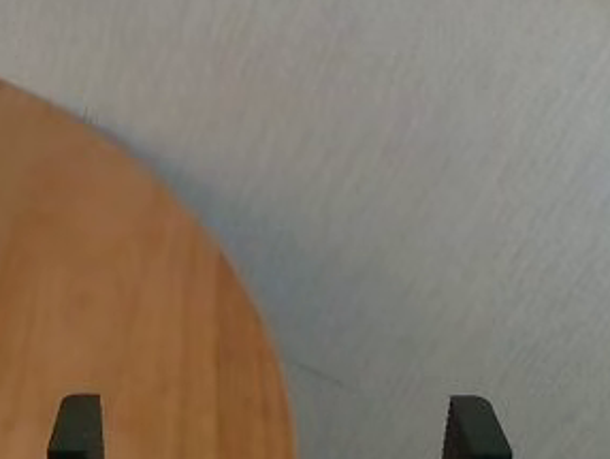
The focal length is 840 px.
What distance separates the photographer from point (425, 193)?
559mm

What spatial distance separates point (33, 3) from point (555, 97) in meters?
0.341

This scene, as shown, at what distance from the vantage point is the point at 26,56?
0.563m

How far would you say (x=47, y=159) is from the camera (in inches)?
19.94

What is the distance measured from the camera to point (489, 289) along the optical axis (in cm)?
58.0

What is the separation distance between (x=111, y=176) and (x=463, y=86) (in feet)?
0.737

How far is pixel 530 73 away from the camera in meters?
0.516

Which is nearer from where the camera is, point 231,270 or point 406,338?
point 231,270

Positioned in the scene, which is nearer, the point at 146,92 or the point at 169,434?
the point at 169,434

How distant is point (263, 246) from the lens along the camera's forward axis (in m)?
0.596

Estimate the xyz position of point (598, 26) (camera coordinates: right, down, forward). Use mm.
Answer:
(168, -117, 498)

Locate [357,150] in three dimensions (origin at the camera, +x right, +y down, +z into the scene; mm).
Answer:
(33, -52, 554)

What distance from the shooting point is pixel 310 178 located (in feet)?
1.863

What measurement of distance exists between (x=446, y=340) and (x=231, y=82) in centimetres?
23.3

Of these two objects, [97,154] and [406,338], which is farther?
[406,338]

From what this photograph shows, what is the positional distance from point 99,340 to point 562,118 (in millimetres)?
310

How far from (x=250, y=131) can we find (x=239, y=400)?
0.223m

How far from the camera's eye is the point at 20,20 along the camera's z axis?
554 mm

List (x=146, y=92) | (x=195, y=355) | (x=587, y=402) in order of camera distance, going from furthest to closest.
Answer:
(x=587, y=402) > (x=146, y=92) > (x=195, y=355)

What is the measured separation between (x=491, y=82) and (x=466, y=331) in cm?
17.6

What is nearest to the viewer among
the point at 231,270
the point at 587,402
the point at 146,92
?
the point at 231,270

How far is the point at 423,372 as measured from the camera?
0.617 meters

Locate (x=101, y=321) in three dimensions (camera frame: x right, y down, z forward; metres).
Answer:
(-0.098, 0.044, 0.398)
